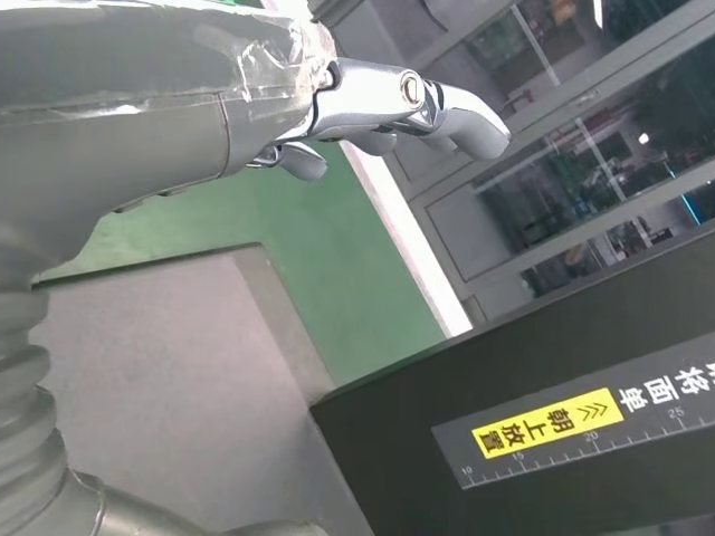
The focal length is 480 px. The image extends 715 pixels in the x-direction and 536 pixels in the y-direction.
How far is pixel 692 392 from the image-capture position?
0.837ft

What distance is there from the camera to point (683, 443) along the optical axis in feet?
0.856

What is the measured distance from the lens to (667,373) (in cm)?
25.9

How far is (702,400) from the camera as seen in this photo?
0.831 ft

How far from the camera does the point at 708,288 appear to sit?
244 mm

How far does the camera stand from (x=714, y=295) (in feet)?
0.799

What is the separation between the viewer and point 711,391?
0.823 ft

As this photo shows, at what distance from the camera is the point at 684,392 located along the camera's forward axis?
25.7 centimetres
